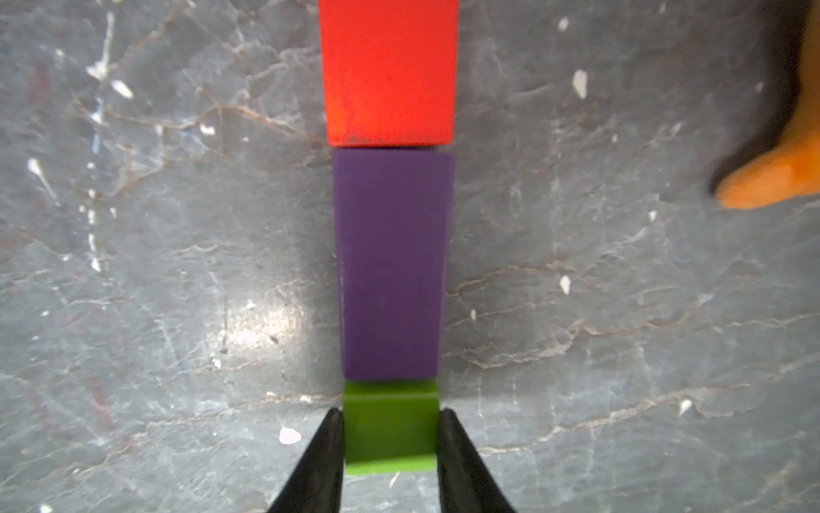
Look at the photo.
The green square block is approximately 2.8 cm in width.
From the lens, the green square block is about 8.5 cm away.
